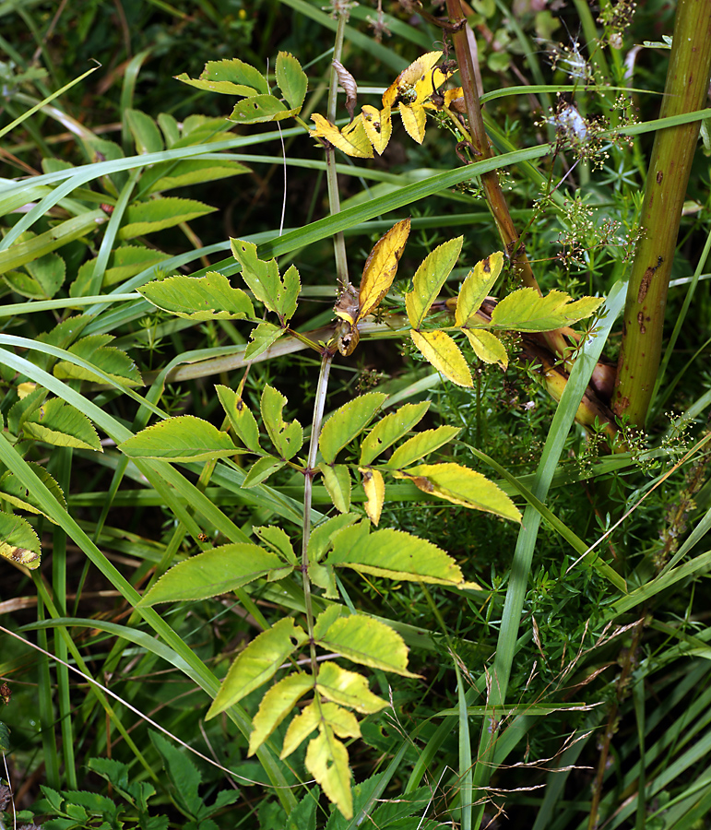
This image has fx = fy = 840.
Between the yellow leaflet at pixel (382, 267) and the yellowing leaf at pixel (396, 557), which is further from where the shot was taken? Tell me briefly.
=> The yellow leaflet.
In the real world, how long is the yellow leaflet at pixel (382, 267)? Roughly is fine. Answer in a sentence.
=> That's around 6 cm.
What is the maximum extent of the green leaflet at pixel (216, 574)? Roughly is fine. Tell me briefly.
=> Around 7 cm long.
